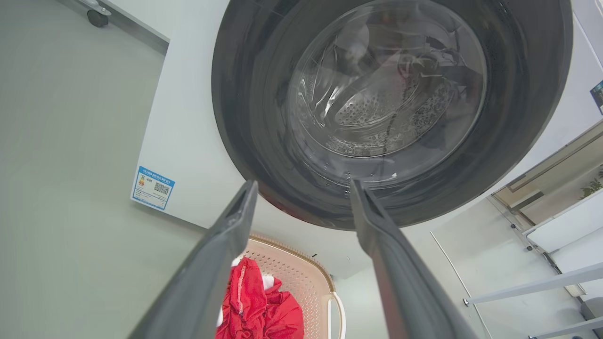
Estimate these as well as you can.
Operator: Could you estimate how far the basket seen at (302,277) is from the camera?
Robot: 20.8 in
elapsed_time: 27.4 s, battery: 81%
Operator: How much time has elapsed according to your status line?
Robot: The elapsed time is 27.4 s.
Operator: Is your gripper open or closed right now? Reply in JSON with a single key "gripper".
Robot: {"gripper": "open"}
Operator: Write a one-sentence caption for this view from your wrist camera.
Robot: A gripper reaches toward a front-loading washing machine with a basket of red laundry on the floor beside it.
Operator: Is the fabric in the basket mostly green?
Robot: No, it's mostly red.
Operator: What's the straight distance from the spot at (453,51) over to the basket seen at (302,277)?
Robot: 19.7 in
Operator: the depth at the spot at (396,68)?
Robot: 13.2 in
